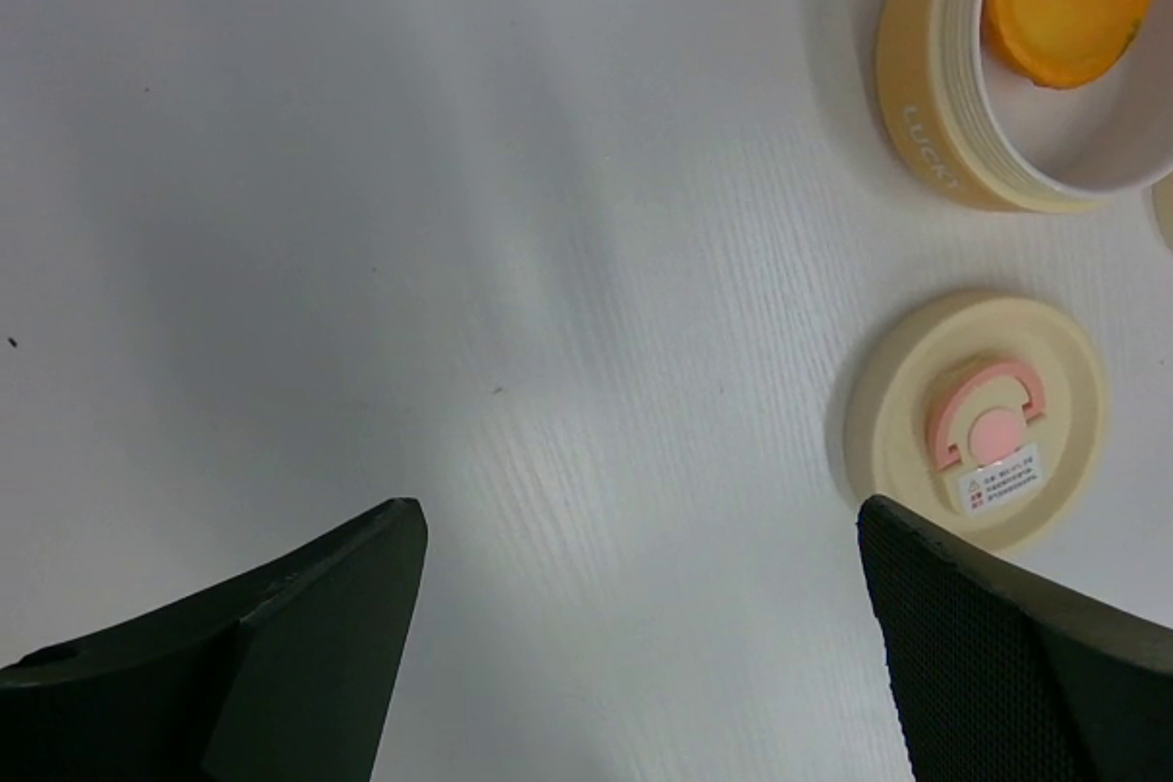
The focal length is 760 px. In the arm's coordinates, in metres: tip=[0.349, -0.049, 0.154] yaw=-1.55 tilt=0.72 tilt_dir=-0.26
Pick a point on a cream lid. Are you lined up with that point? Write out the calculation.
Cream lid: pixel (974, 421)
Where the gripper would land if lowered straight down: (549, 406)
Gap right in the picture: about 0.171 m
Gap up in the picture: about -0.011 m
Picture right, in the arm's axes = (cos(yaw), sin(yaw)) = (cos(-1.55), sin(-1.55)) = (0.021, -1.000)
Picture up, in the arm's axes = (-sin(yaw), cos(yaw)) = (1.000, 0.021)
Move = gap right * picture right + gap up * picture up = 0.171 * (0.021, -1.000) + (-0.011) * (1.000, 0.021) = (-0.007, -0.171) m
New position = tip + move = (0.349, -0.049) + (-0.007, -0.171) = (0.342, -0.220) m
Length of the move = sqrt((-0.007)^2 + (-0.171)^2) = 0.171 m
Lined up (within 0.02 m)? 0.171 >= 0.02, so no
